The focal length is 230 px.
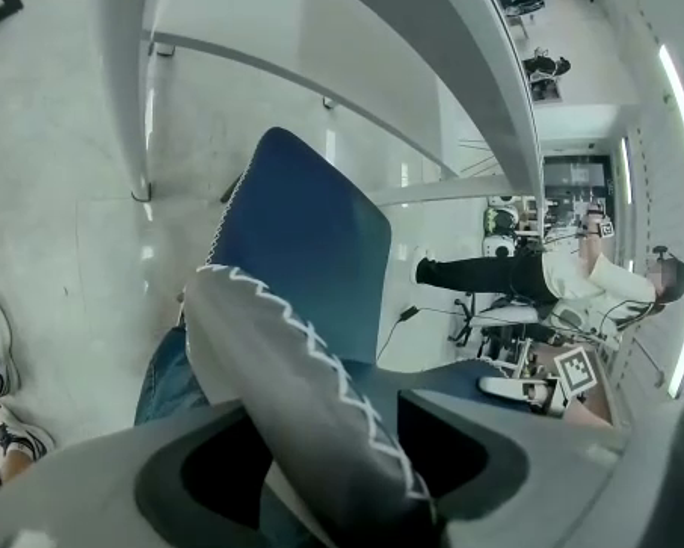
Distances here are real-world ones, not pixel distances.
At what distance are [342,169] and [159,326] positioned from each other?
967 millimetres

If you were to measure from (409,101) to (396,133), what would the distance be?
0.092 metres

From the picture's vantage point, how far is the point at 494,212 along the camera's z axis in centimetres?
265.4

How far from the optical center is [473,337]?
247.5 cm

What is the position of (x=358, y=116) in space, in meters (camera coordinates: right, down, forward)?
(0.091, -0.803, 1.046)

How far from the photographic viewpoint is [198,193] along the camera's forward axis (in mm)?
635

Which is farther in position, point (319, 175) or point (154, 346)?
point (154, 346)

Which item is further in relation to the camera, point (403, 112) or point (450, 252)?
point (450, 252)

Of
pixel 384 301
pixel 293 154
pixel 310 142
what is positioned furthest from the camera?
pixel 384 301

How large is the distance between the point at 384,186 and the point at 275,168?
1028 millimetres

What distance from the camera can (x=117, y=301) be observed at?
1.635 feet

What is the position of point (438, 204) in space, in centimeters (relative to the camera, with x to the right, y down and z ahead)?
(77.4, -55.9, 173.6)

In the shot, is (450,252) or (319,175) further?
(450,252)

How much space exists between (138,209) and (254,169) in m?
0.526

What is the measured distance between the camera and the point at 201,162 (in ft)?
2.043

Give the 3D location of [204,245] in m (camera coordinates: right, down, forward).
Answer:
(-0.444, -0.097, 0.670)

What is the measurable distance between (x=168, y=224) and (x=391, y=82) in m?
0.688

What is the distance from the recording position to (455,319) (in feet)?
7.424

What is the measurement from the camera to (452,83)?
0.534 feet

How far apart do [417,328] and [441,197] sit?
1.299 m

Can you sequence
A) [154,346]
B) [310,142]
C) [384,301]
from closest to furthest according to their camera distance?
1. [154,346]
2. [310,142]
3. [384,301]

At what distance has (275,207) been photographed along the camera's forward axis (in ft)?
1.026

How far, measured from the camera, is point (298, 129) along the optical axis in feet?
2.736
